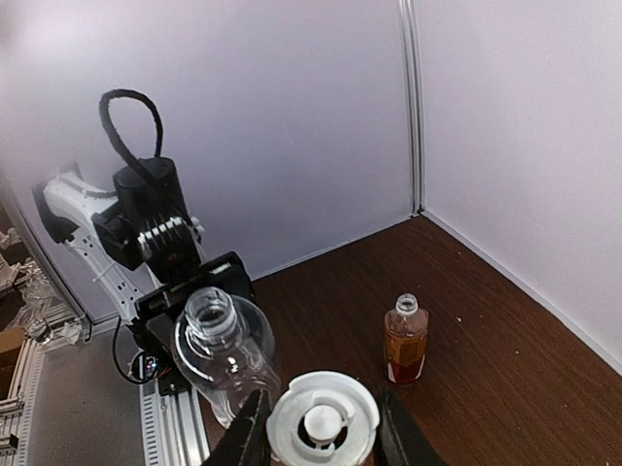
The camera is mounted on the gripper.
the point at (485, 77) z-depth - 0.57m
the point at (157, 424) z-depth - 0.49m
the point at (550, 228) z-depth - 0.54m
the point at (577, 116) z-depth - 0.41m
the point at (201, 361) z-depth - 0.17m
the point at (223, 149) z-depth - 0.68m
